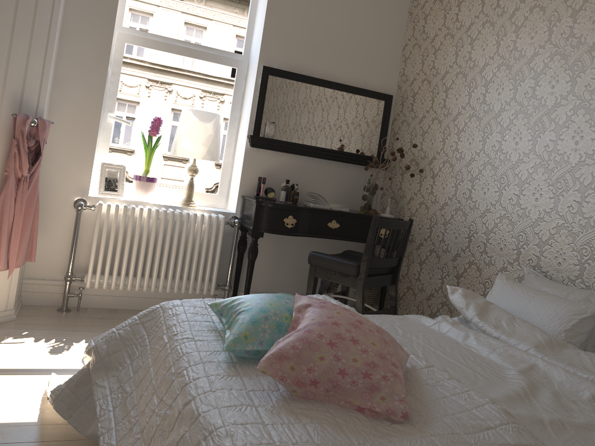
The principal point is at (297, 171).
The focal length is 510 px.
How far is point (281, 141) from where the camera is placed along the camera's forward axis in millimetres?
3572

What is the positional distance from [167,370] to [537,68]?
92.5 inches

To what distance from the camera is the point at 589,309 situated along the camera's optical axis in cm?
195

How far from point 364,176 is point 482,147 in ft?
3.56

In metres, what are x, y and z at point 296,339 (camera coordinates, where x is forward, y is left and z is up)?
(1.23, 0.00, -0.40)

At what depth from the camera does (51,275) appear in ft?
10.3

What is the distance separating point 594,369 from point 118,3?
333cm

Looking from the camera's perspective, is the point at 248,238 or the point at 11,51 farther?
the point at 248,238

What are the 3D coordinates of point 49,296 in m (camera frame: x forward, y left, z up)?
(3.13, 1.51, -0.76)

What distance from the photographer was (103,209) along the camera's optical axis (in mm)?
3112

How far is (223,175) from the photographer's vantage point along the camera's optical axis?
375cm

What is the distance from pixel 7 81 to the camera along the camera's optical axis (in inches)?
103

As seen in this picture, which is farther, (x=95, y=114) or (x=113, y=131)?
(x=113, y=131)

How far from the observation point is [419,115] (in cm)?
363

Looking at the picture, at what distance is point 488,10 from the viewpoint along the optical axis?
3113 millimetres

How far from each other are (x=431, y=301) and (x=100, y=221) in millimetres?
2139

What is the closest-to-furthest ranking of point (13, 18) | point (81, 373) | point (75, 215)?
point (81, 373), point (13, 18), point (75, 215)

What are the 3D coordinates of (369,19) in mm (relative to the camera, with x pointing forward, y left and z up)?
(3853, -539, 1143)

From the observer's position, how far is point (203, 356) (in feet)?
4.44

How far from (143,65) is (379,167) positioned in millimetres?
1778

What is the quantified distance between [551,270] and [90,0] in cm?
299

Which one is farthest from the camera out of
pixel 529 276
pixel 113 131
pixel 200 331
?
pixel 113 131

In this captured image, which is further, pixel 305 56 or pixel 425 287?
pixel 305 56
